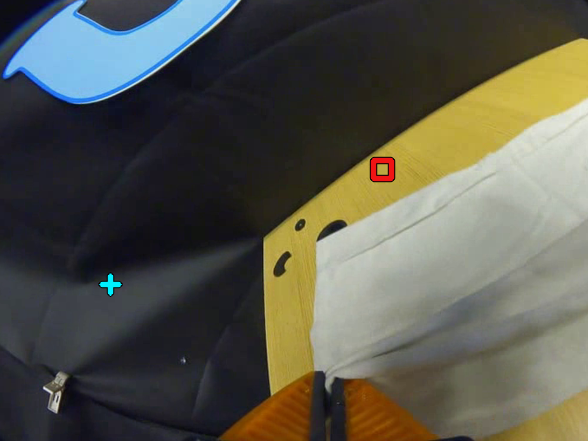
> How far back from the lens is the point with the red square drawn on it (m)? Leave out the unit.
0.429
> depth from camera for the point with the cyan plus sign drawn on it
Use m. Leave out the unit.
0.418
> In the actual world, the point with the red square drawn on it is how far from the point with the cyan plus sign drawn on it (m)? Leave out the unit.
0.529
